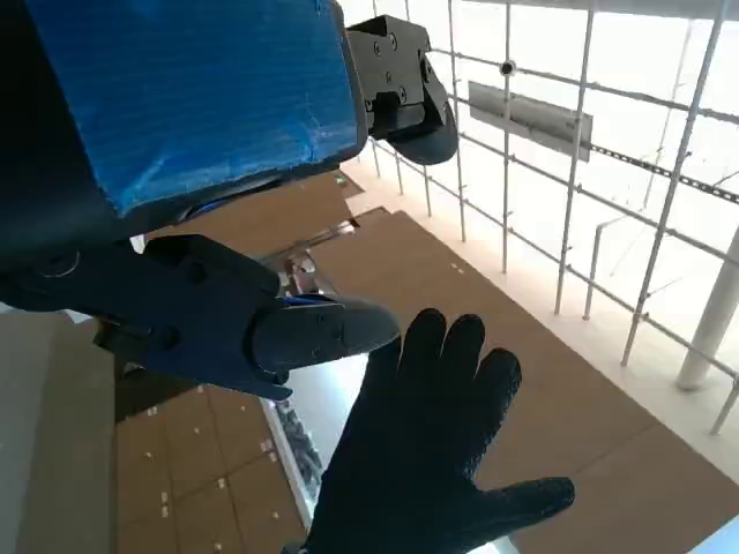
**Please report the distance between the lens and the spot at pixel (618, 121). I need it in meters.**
Around 2.517 meters.

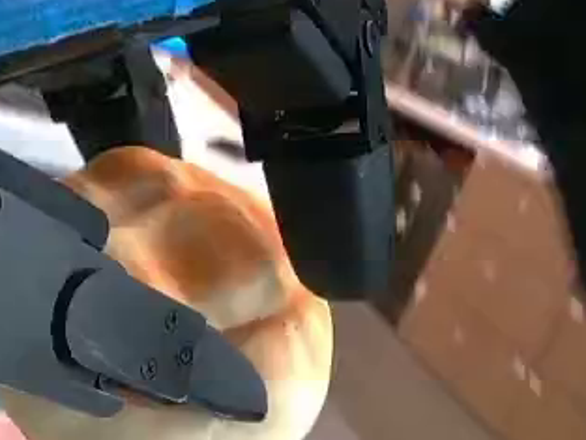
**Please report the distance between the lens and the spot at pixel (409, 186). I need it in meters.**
Around 3.293 meters.

